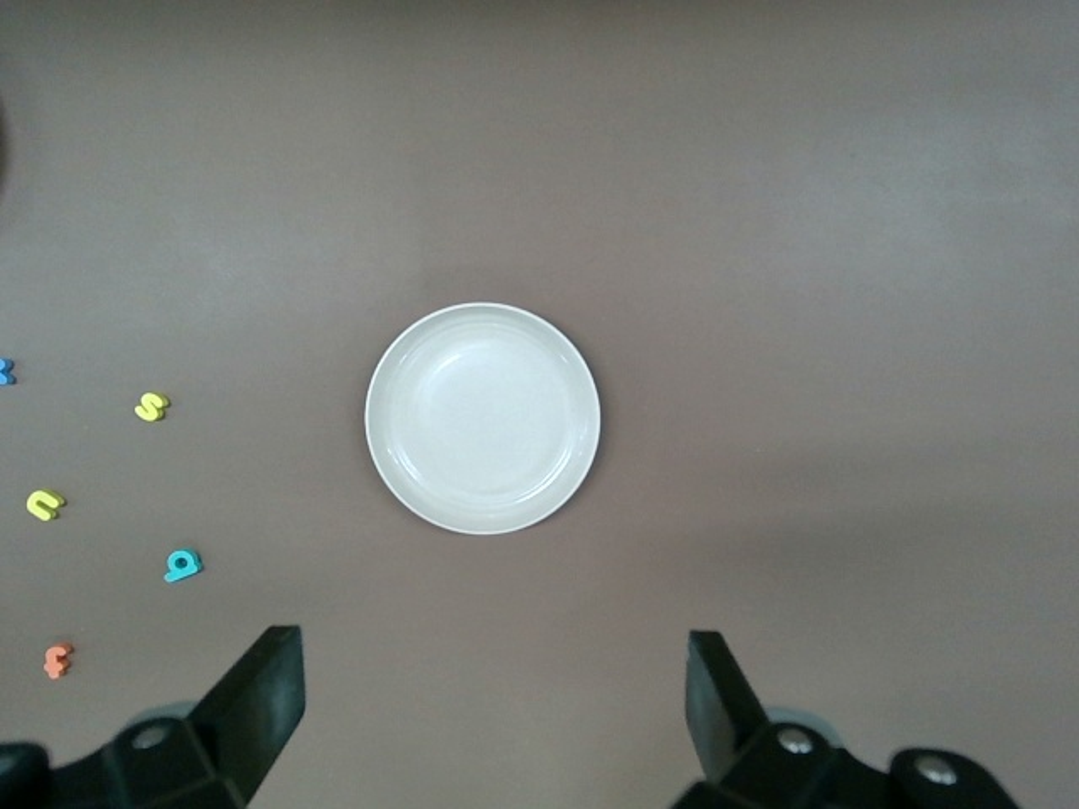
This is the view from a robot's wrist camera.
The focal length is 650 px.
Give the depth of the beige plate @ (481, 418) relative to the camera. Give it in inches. About 22.5 in.
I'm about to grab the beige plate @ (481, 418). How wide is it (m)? About 0.200 m.
